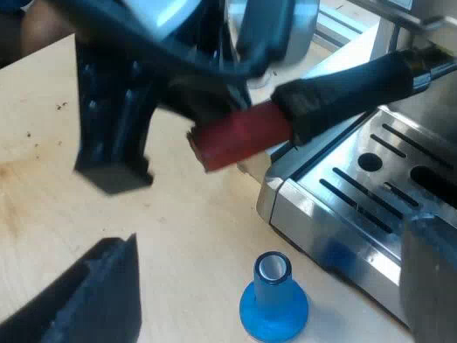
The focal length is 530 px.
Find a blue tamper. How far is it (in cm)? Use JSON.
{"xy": [273, 303], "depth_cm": 35.9}
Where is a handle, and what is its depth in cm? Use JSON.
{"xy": [337, 102], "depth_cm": 26.9}
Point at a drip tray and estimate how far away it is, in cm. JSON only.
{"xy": [382, 177], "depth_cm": 40.8}
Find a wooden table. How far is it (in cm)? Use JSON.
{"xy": [24, 168], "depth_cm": 50.2}
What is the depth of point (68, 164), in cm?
50.4
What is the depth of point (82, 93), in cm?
19.9
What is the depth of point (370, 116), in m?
0.451
